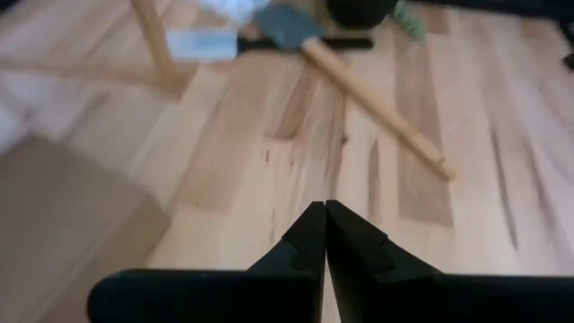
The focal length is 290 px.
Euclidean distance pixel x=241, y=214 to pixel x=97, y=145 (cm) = 15.4
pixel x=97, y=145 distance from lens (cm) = 26.6
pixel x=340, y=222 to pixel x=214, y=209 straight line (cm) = 17.2
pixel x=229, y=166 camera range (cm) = 26.0
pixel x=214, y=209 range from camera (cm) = 23.6
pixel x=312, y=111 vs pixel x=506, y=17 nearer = pixel x=312, y=111
